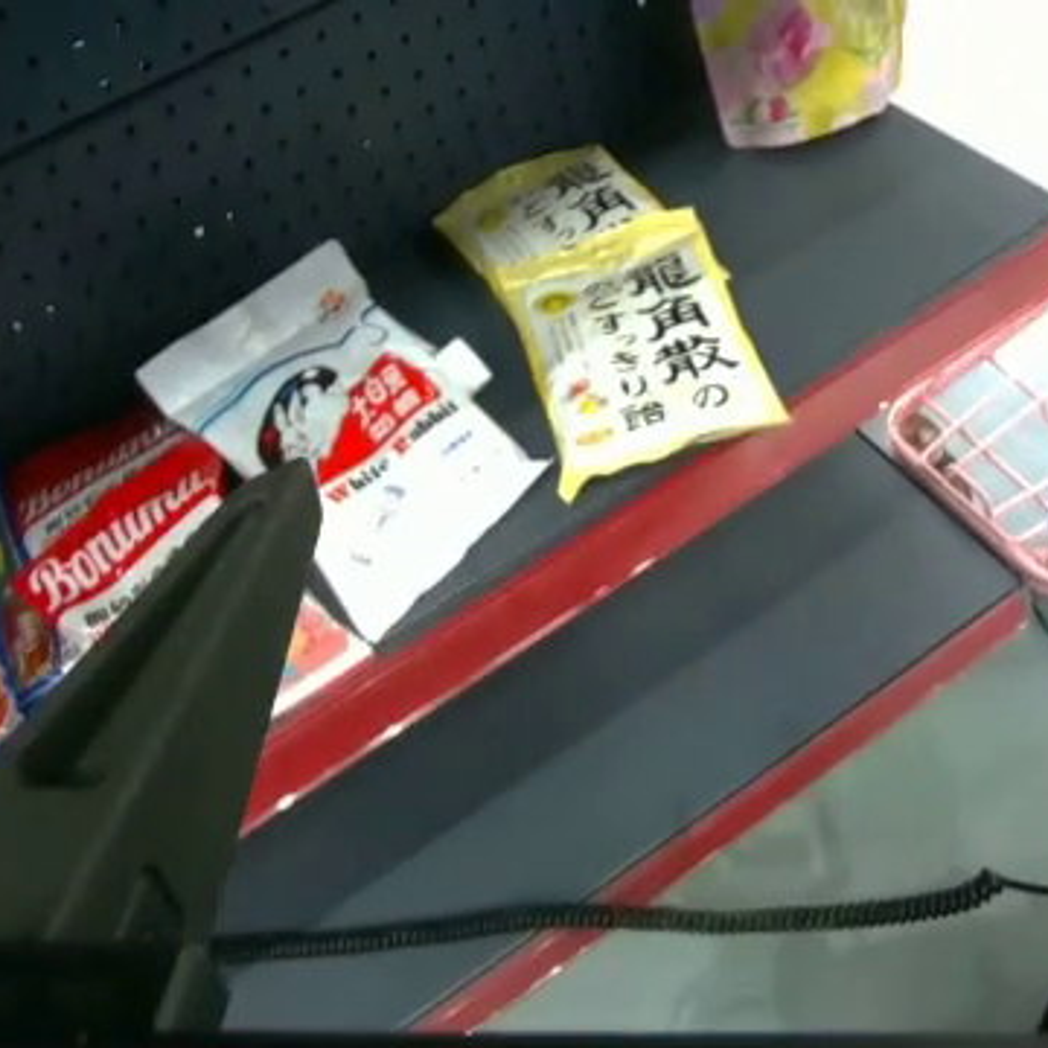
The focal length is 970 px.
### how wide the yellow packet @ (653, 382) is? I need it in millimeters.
126

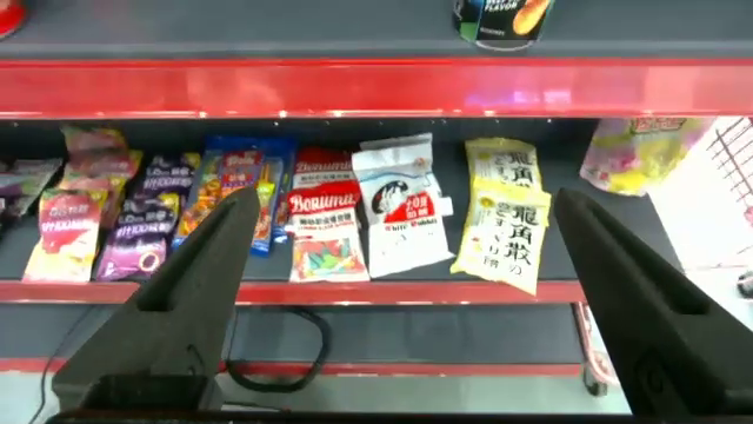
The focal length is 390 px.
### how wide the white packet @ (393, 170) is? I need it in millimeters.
122

